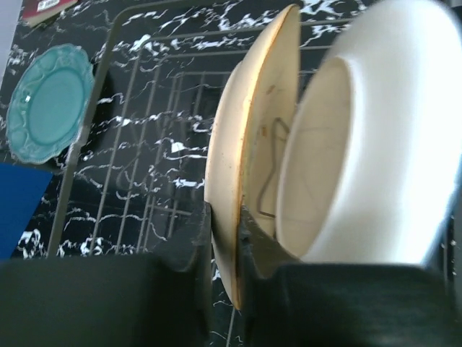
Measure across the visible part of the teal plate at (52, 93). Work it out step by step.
True size ≈ 20.4 cm
Edges: (31, 163), (66, 44)
Size in pixels = √((66 - 31)² + (163 - 44)²) = 124 px
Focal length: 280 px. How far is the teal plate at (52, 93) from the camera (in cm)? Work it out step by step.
Distance from the camera = focal length × true size / size in pixels = 280 × 20.4 / 124 = 46.1 cm
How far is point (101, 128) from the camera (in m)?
0.429
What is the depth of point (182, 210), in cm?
34.8
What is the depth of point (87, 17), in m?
0.494
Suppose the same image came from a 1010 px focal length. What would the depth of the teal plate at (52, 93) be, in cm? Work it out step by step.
Distance from the camera = focal length × true size / size in pixels = 1010 × 20.4 / 124 = 166.2 cm
